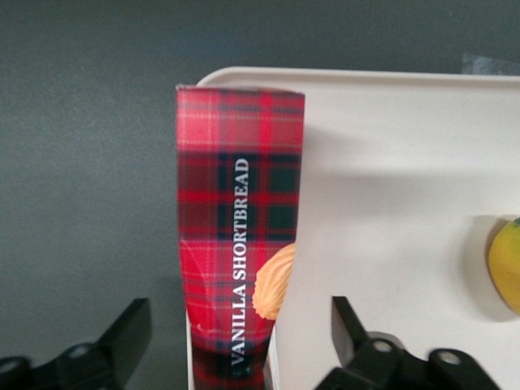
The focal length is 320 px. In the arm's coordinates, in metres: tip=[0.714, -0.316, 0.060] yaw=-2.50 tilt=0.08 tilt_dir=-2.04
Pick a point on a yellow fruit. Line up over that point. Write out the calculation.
Yellow fruit: at (504, 252)
Spot straight below the gripper: (238, 300)
Offset right in the image ~ 0.176 m
Offset up in the image ~ 0.008 m
Image right, in the arm's axes = (cos(yaw), sin(yaw)) = (cos(-2.50), sin(-2.50)) = (-0.801, -0.598)
Image up, in the arm's axes = (-sin(yaw), cos(yaw)) = (0.598, -0.801)
Move = offset right * image right + offset up * image up = 0.176 * (-0.801, -0.598) + 0.008 * (0.598, -0.801) = (-0.136, -0.112) m
Target = tip + move = (0.714, -0.316) + (-0.136, -0.112) = (0.578, -0.428) m
Distance to move = sqrt((-0.136)**2 + (-0.112)**2) = 0.176 m
Lined up to begin with (within 0.02 m)? 0.176 >= 0.02, so no
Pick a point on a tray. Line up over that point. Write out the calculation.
Tray: at (410, 172)
Spot straight below the gripper: (238, 300)
Offset right in the image ~ 0.118 m
Offset up in the image ~ 0.061 m
Image right, in the arm's axes = (cos(yaw), sin(yaw)) = (cos(-2.50), sin(-2.50)) = (-0.801, -0.598)
Image up, in the arm's axes = (-sin(yaw), cos(yaw)) = (0.598, -0.801)
Move = offset right * image right + offset up * image up = 0.118 * (-0.801, -0.598) + 0.061 * (0.598, -0.801) = (-0.058, -0.119) m
Target = tip + move = (0.714, -0.316) + (-0.058, -0.119) = (0.656, -0.435) m
Distance to move = sqrt((-0.058)**2 + (-0.119)**2) = 0.132 m
Lined up to begin with (within 0.02 m)? 0.132 >= 0.02, so no
